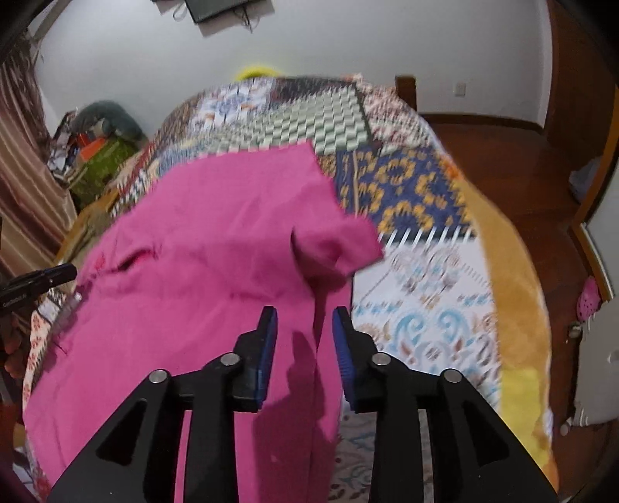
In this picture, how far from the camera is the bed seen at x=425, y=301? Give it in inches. The depth is 5.3 in.
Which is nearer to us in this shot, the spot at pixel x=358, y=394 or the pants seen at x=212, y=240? The spot at pixel x=358, y=394 sits closer.
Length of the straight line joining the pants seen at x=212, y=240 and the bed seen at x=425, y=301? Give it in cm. roughly 15.4 cm
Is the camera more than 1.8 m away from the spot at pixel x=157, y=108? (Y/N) N
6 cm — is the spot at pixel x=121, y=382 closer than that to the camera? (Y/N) N
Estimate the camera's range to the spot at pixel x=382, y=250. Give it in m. Depth: 0.165 m.
